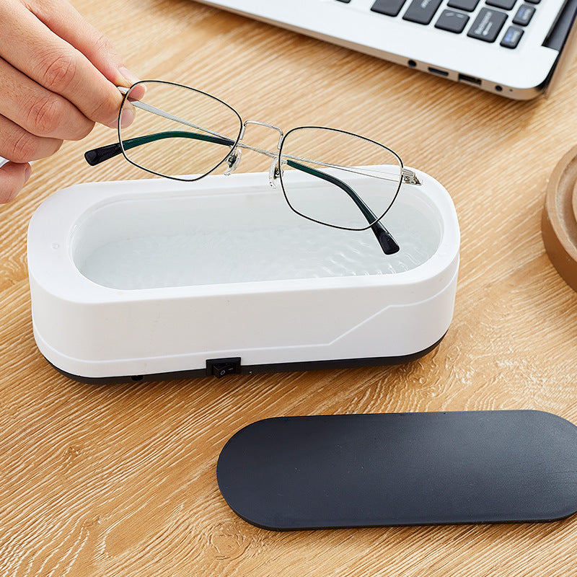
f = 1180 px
The camera is separated from the metal eyeglass frame by 490 mm.
The camera is separated from point [142, 1] by 655 mm.
The camera is separated from the eyeglasses by 493 mm.
The camera is separated from the eyeglass lens near [338, 176] by 496 mm.
The camera is separated from the eyeglass nose bridge by 495 mm.
